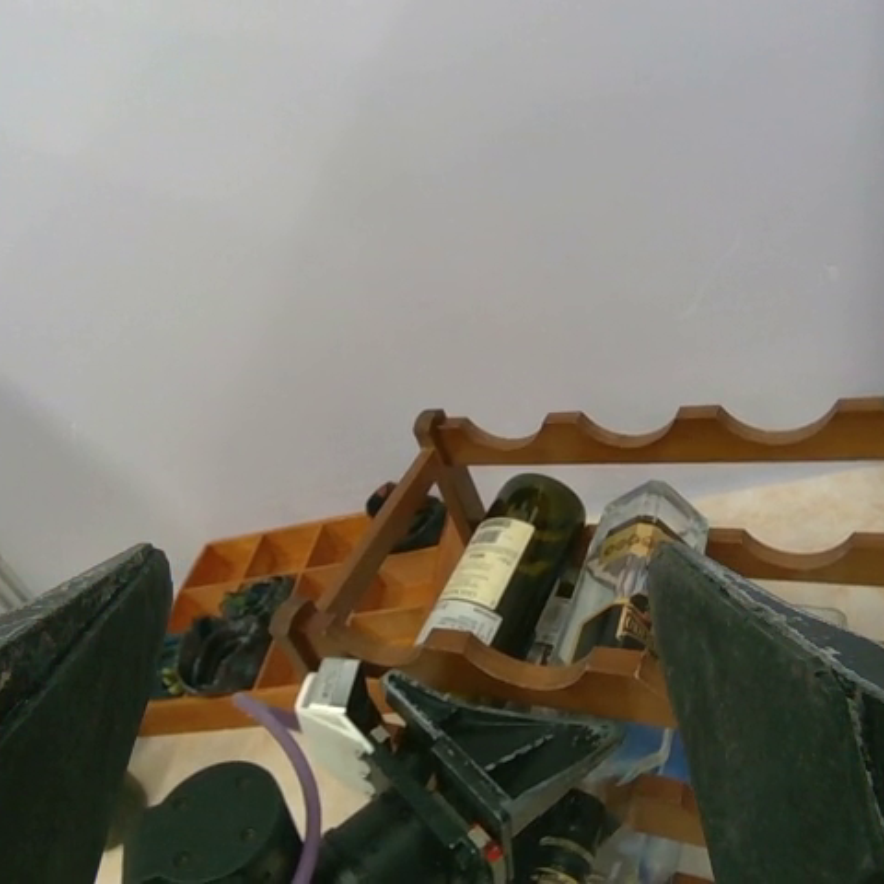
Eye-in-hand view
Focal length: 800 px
Projected onto the approach axis, the distance from the fingertips to the bottle seen at (496, 590) comes to 20.2 cm.
The TCP must translate sideways to align with the bottle seen at (496, 590), by 5.1 cm right.
